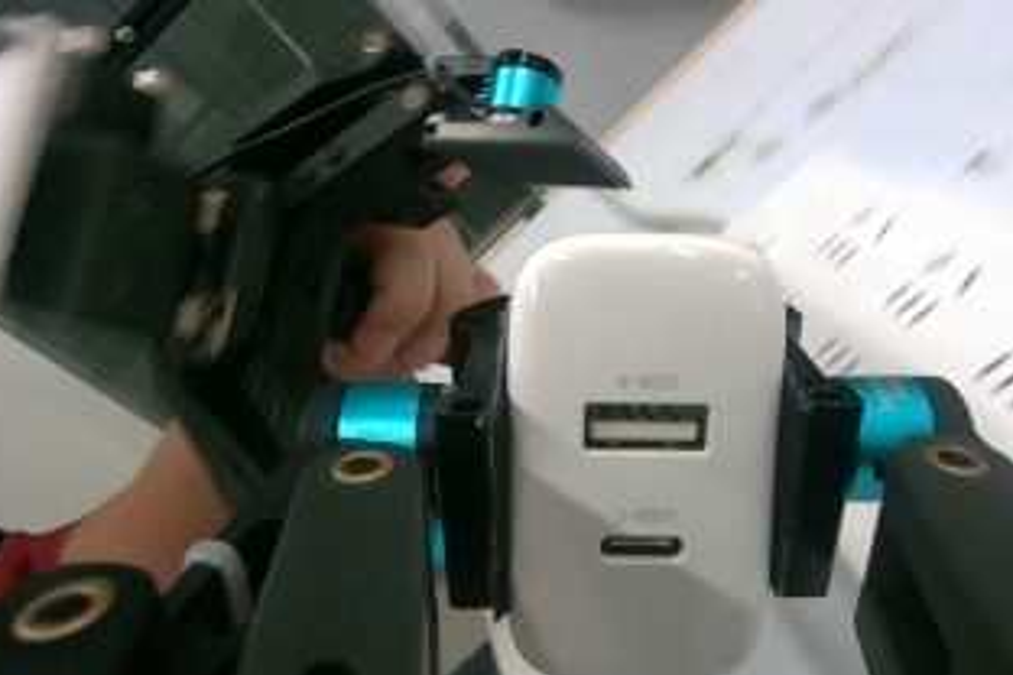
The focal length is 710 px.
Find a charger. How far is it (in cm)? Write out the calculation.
Location: (644, 313)
Edge pixels: (514, 459), (774, 459)
Apparent span = 774 - 514 = 260 px
True span ≈ 3.4 cm
Depth = focal length × true span / apparent span = 710 × 3.4 / 260 = 9.3 cm
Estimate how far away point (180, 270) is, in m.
0.18
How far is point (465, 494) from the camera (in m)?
0.09
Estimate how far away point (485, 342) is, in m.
0.10
